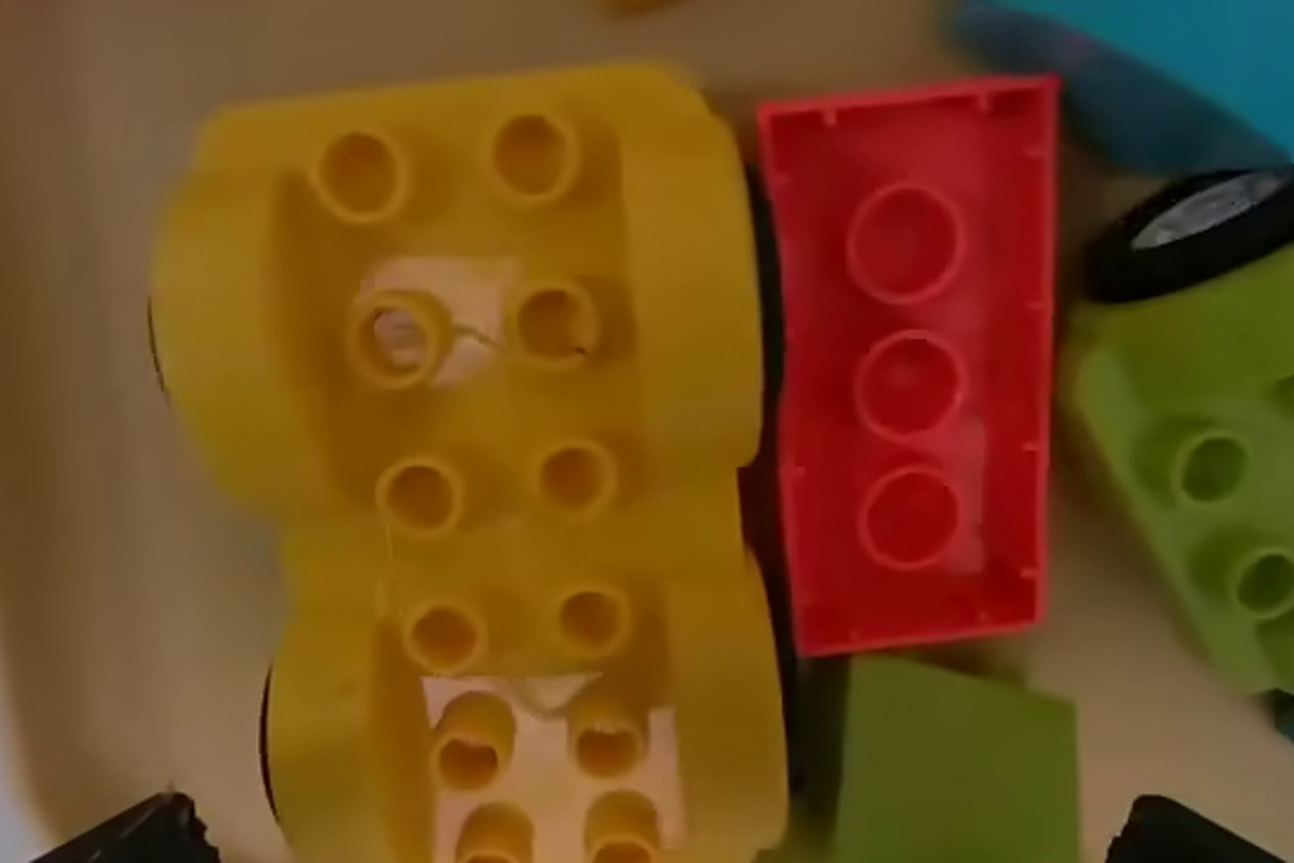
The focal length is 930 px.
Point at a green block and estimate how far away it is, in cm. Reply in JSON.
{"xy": [958, 793], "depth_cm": 11.3}
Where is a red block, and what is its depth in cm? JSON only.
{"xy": [842, 444], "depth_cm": 11.0}
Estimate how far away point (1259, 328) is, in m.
0.096
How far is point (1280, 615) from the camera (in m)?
0.109
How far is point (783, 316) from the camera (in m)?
0.102
